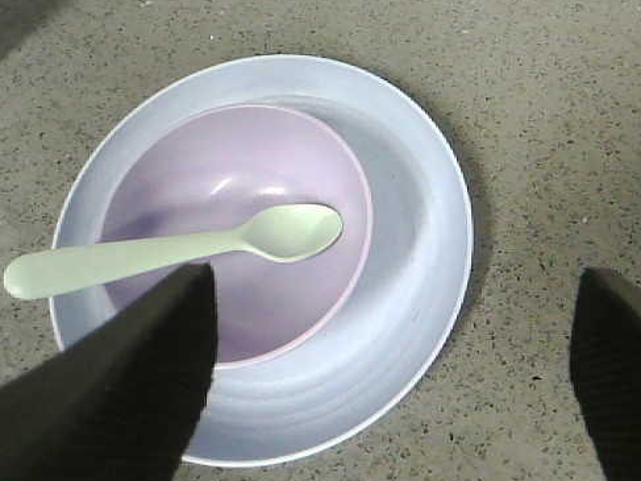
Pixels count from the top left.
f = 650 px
Prompt: How far forward until the jaws are level with the lavender bowl at (x=234, y=161)?
Response: 24.1cm

Prompt: The distance from the gripper fingertips to the plate is what?
Response: 23.5cm

Prompt: In image terms, is the spoon left of the end effector? Return a boolean.
Response: true

